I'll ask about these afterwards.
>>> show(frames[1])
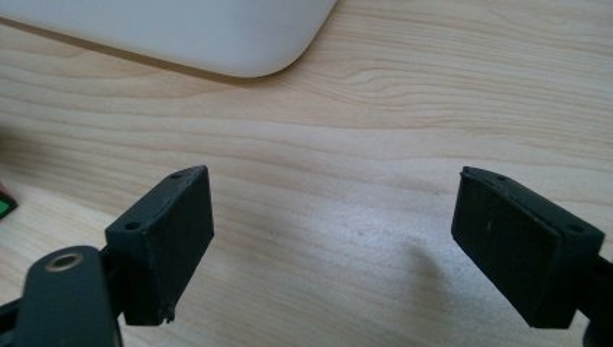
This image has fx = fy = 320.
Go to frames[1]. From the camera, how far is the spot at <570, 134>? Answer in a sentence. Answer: It's about 0.139 m away.
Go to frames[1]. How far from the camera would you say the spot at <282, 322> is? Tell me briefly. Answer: Roughly 0.104 m from the viewpoint.
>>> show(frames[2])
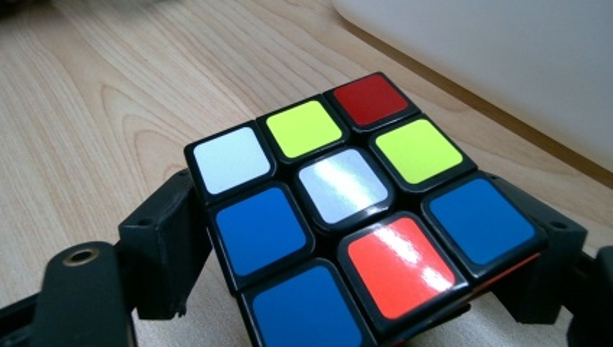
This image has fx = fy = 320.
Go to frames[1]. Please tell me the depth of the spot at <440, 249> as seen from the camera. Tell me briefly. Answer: About 0.115 m.
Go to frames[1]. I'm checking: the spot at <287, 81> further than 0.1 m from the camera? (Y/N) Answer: Y
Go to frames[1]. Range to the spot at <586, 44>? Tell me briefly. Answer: Roughly 0.167 m.
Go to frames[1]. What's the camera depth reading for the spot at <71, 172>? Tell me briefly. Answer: About 0.136 m from the camera.
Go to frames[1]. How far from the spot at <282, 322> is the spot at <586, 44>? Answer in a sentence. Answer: They're about 0.207 m apart.
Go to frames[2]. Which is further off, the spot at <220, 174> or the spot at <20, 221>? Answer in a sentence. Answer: The spot at <20, 221>, it's more distant.
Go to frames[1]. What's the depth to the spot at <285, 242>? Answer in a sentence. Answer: I'd say 0.118 m.
